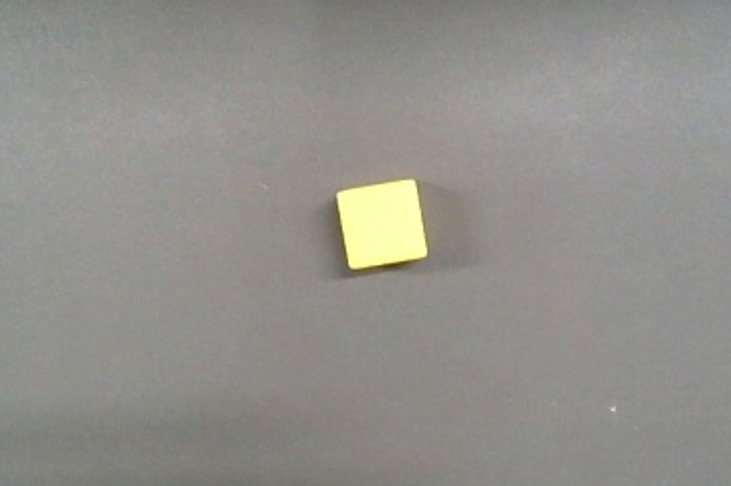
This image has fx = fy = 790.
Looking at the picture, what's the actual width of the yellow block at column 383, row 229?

5.0 centimeters.

